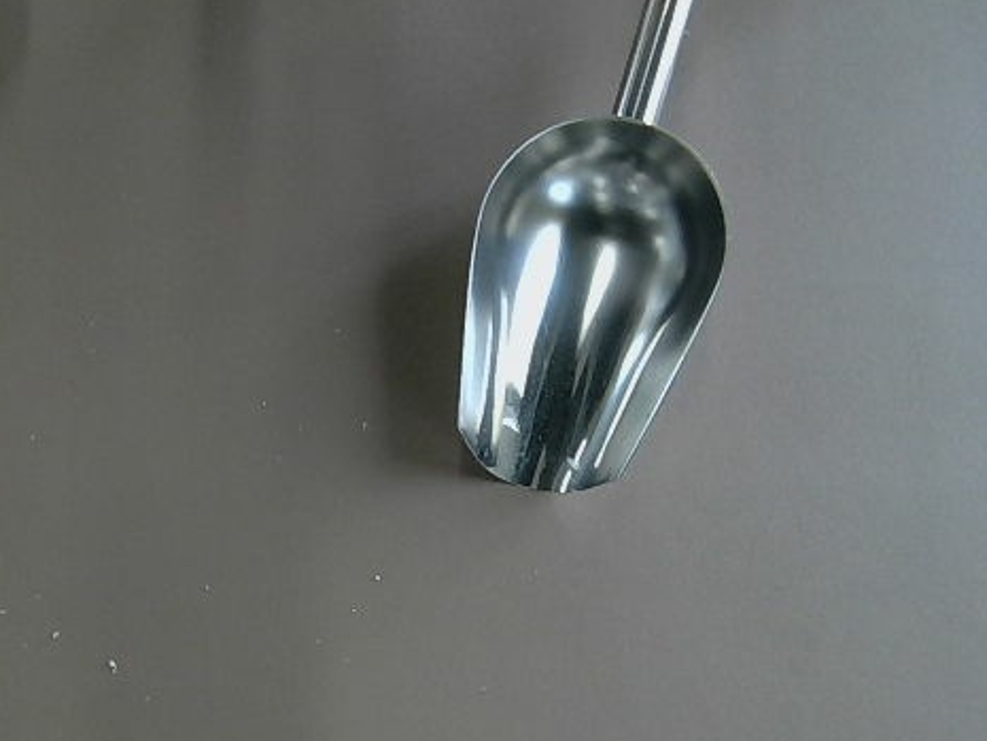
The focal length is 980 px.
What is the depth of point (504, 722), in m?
0.39
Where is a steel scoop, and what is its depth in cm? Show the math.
Position in the image: (589, 325)
Edge pixels: (489, 188), (725, 218)
Size in the image = √((725 − 489)² + (218 − 188)²) = 238 px
Real size ≈ 9.1 cm
Distance = focal length × real size / size in the image = 980 × 9.1 / 238 = 37.5 cm
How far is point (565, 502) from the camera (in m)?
0.41
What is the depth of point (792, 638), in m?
0.40
